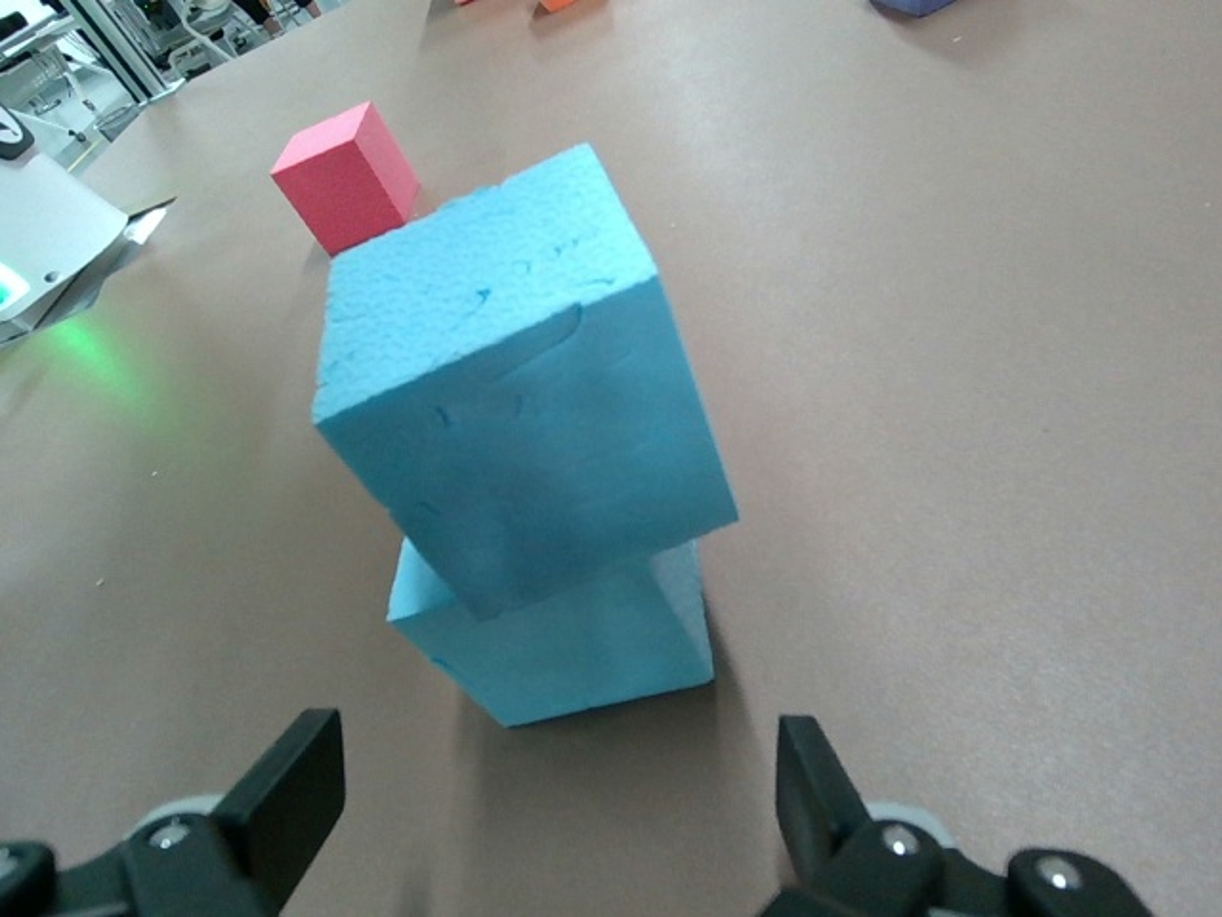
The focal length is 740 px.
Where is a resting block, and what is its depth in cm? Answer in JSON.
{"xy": [506, 396], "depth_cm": 11.8}
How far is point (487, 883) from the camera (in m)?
0.181
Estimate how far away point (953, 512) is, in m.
0.203
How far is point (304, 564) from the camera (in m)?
0.286
